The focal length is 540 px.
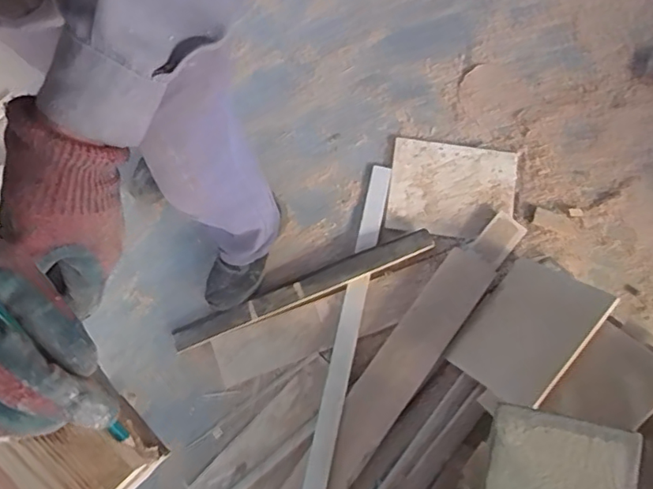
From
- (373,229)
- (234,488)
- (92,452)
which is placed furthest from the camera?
(373,229)

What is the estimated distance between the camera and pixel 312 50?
1.376 meters

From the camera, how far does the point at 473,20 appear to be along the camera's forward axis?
1.386m

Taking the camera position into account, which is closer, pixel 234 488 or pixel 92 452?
pixel 92 452

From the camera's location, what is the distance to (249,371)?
47.64 inches

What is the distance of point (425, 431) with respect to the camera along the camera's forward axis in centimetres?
113.3

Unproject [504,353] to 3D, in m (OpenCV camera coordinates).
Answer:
(0.374, 0.230, 1.145)

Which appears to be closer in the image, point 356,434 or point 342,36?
point 356,434

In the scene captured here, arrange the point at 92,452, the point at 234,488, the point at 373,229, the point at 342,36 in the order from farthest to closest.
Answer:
the point at 342,36 > the point at 373,229 > the point at 234,488 > the point at 92,452

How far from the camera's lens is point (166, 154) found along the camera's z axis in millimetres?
681

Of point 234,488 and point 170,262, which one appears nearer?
point 234,488

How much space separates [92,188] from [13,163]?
4.5cm

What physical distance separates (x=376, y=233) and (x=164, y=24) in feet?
3.182

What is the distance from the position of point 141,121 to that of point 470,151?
1.067 m

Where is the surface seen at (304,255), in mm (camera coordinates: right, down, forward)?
(-51, 27, 1260)

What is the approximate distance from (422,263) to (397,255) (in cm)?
6.3

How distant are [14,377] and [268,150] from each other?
1104 millimetres

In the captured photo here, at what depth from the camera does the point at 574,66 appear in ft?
4.451

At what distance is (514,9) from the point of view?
1.406 meters

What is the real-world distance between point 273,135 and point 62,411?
43.45 inches

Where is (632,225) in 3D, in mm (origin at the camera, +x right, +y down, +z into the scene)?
(727, -46, 1289)

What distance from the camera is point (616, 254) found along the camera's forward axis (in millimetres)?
1285

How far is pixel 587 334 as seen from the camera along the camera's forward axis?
1103 mm
